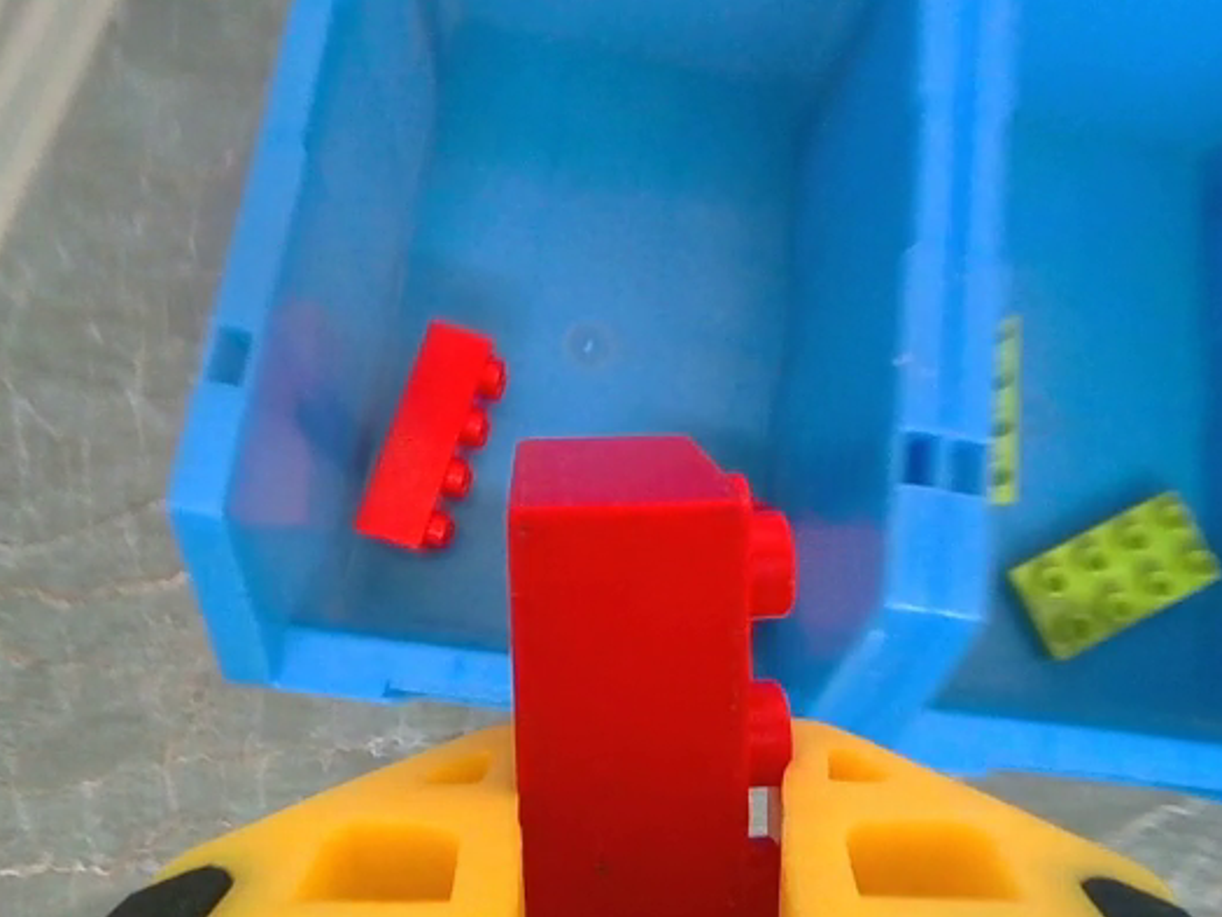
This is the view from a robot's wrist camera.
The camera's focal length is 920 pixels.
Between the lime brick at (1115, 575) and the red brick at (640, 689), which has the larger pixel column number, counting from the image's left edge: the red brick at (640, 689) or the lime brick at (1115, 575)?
the lime brick
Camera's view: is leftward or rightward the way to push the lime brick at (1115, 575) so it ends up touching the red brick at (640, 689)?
leftward
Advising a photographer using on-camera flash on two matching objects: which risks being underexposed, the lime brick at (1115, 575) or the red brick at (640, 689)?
the lime brick
